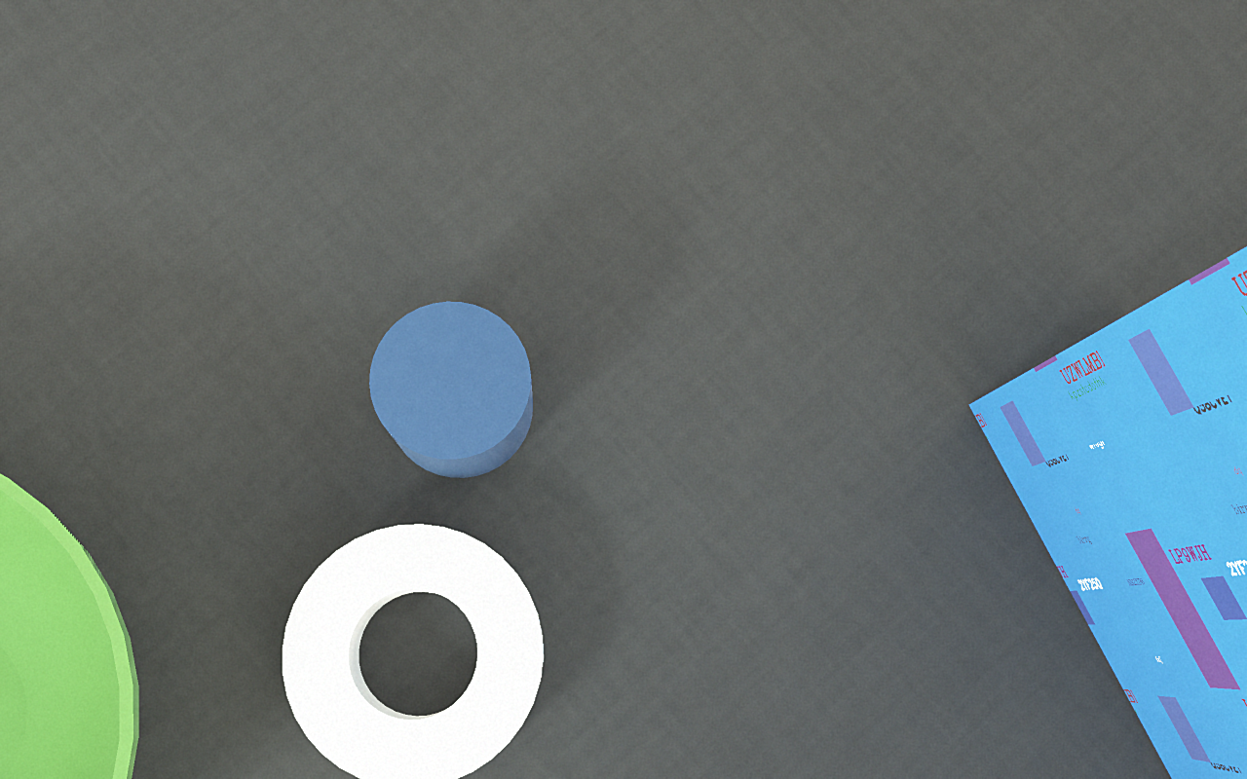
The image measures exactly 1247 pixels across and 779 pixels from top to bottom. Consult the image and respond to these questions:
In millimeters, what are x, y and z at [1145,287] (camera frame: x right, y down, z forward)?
(147, -29, 393)

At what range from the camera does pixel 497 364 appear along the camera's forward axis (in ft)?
1.12

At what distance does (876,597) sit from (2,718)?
0.23 m

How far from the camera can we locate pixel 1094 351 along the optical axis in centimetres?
29.9

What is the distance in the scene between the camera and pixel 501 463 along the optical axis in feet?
1.22

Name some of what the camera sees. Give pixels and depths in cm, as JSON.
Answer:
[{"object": "cylinder", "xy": [453, 389], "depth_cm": 33.9}]

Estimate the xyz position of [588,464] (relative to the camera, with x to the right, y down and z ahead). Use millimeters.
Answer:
(-9, 20, 376)

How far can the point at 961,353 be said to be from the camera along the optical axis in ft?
1.27

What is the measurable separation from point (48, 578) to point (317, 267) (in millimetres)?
106

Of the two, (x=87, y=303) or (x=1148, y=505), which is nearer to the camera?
(x=1148, y=505)

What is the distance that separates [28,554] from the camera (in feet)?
1.14

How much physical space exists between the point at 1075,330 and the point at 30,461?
286mm

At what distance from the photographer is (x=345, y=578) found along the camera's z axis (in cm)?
34.9

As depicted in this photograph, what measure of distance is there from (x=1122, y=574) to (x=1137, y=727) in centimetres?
5.8

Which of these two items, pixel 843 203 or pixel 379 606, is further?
pixel 843 203

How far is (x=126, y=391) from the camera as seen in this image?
37.3 cm

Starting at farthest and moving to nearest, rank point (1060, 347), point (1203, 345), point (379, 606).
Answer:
point (1060, 347) > point (379, 606) > point (1203, 345)

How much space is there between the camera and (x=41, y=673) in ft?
1.16
